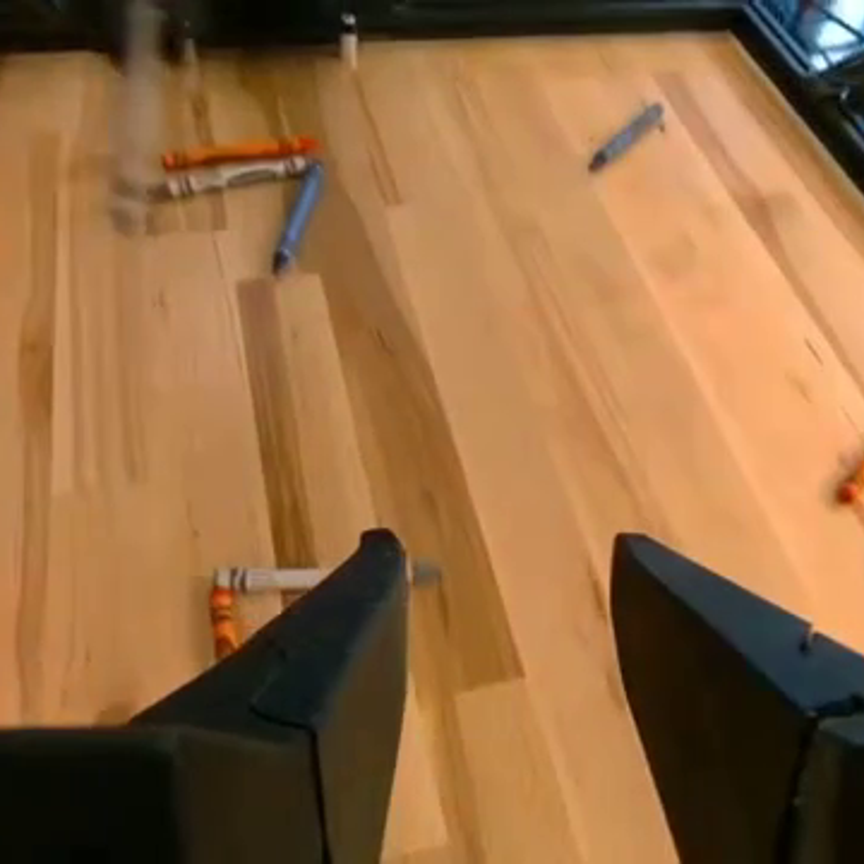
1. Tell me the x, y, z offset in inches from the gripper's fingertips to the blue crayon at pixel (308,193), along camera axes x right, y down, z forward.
(-3.6, -6.1, 13.2)
